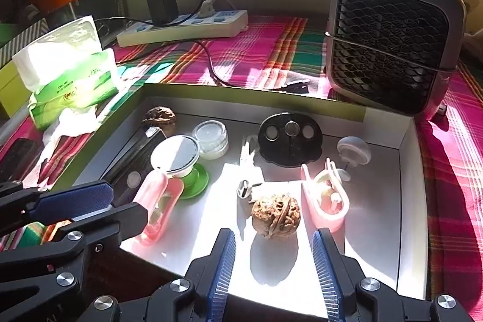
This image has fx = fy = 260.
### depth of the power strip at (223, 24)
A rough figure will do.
35 cm

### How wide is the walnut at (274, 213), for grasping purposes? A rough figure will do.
3 cm

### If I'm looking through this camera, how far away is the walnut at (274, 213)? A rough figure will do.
14 cm

